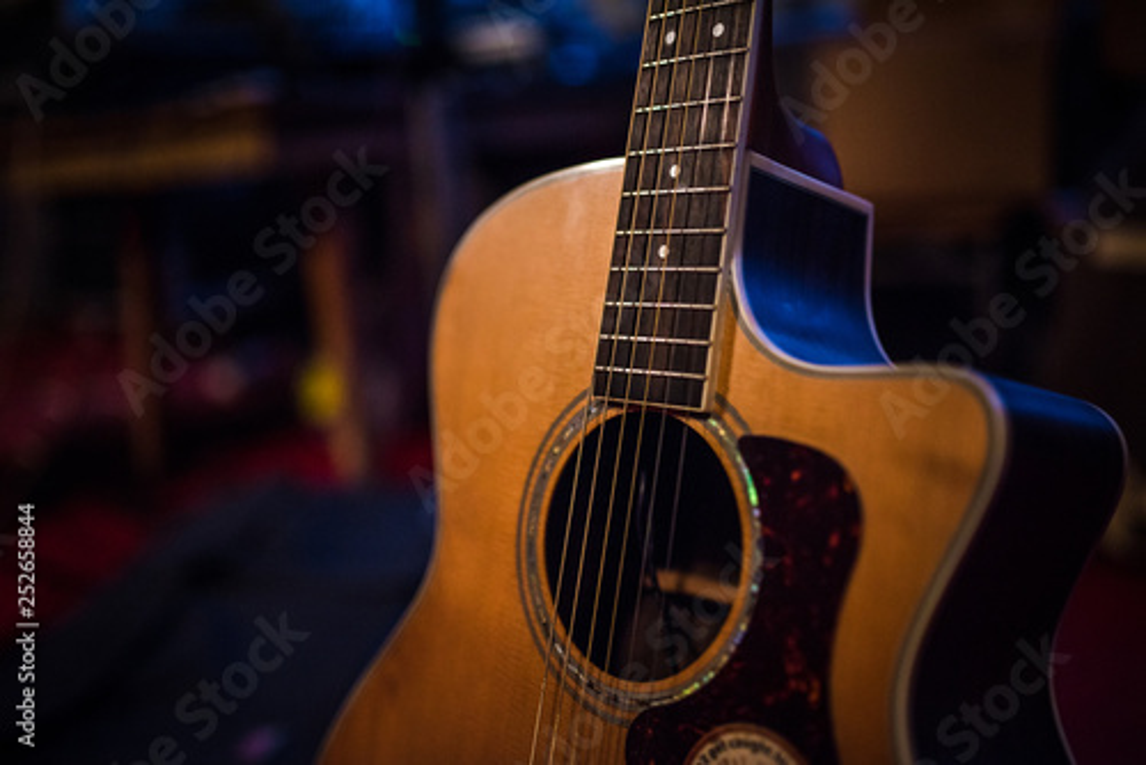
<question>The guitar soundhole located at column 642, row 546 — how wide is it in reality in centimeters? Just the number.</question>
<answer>11.0</answer>
